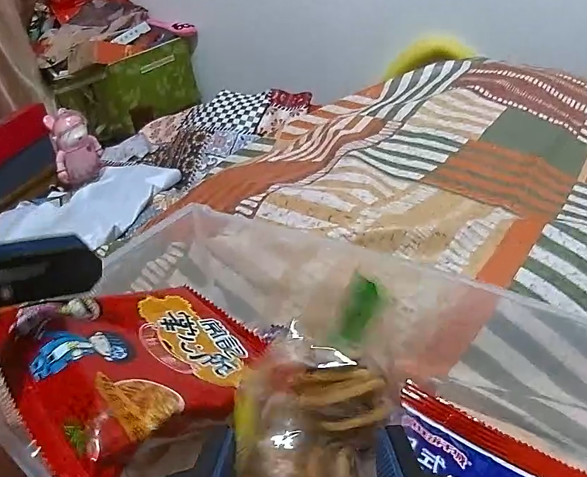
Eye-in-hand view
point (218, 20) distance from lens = 160.9 cm.
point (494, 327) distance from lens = 23.0 cm.
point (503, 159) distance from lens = 37.9 cm.
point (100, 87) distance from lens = 141.5 cm.
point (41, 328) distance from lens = 15.5 cm.
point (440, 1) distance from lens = 121.3 cm.
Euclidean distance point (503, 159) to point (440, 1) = 112.8 cm.
